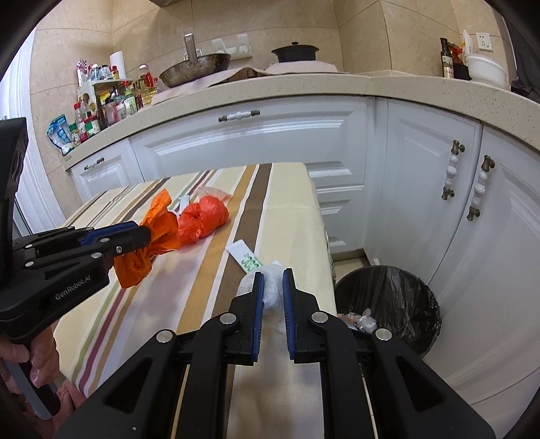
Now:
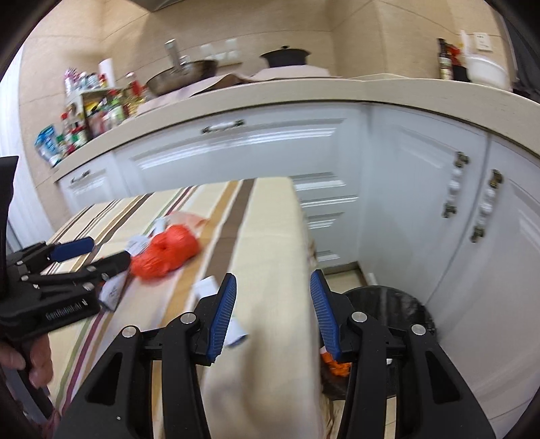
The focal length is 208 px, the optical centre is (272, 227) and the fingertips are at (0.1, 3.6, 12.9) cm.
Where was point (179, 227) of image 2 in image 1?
[211, 197]
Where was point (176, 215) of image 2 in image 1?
[203, 189]
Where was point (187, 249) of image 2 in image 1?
[217, 218]
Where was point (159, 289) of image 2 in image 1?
[190, 254]
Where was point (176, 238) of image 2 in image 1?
[208, 207]
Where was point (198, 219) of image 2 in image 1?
[224, 194]
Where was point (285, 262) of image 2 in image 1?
[306, 229]
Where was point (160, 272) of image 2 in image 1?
[192, 238]
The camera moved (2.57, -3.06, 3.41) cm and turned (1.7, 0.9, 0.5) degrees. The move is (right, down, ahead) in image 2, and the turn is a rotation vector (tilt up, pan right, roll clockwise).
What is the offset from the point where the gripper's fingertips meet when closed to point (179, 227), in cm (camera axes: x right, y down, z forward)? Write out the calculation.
Match in image 1: (211, 197)
Lens distortion: too large to triangulate
Depth by eye ≈ 23.2 cm
Right of the camera ≈ -11.2 cm
Down from the camera ≈ 0.1 cm
Offset = (right, down, depth) - fingertips = (-11.2, 0.1, 23.2) - (0.1, 3.6, 12.9) = (-11.3, -3.5, 10.3) cm
Between the fingers? no
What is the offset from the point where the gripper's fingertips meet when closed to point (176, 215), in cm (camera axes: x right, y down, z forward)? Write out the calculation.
Match in image 1: (203, 189)
Lens distortion: too large to triangulate
Depth by eye ≈ 27.8 cm
Right of the camera ≈ -14.1 cm
Down from the camera ≈ -1.7 cm
Offset = (right, down, depth) - fingertips = (-14.1, -1.7, 27.8) - (0.1, 3.6, 12.9) = (-14.2, -5.3, 14.9) cm
Between the fingers? no
